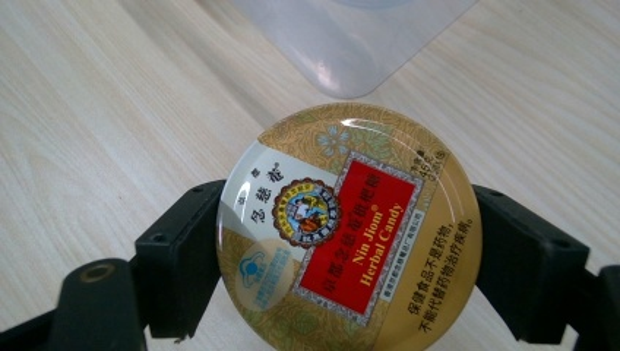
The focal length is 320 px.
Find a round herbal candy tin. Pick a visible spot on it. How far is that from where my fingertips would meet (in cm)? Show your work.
Where the fingertips would meet: pixel (334, 193), depth ~ 11.2 cm
Round herbal candy tin: pixel (350, 237), depth ~ 7.0 cm
Ahead = object depth - fingertip depth = 7.0 - 11.2 = -4.2 cm
Right of the fingertips ~ 0.0 cm
Down from the fingertips ~ 0.7 cm
Total distance = sqrt(ahead**2 + right**2 + down**2) = sqrt((-4.2)**2 + 0.0**2 + 0.7**2) = 4.3 cm
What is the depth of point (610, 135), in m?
0.212
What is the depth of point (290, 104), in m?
0.213
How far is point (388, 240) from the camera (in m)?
0.069
